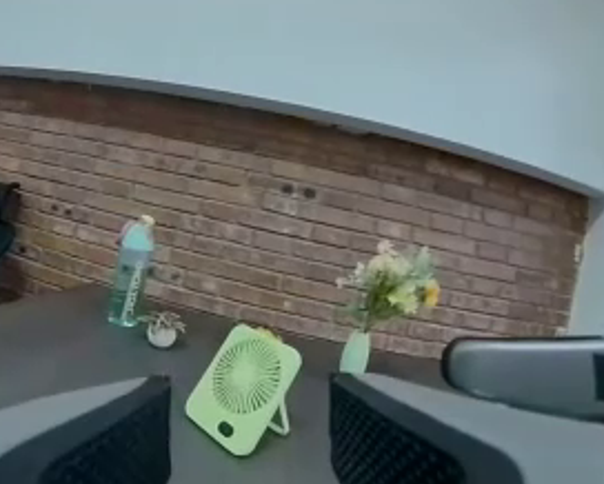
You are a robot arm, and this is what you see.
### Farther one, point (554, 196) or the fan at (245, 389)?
point (554, 196)

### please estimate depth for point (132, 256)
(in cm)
73.4 centimetres

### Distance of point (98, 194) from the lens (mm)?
1016 millimetres

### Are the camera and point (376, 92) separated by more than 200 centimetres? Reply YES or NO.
NO

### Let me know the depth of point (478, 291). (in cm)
110.0 centimetres

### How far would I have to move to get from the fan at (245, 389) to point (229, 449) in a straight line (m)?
0.086 metres

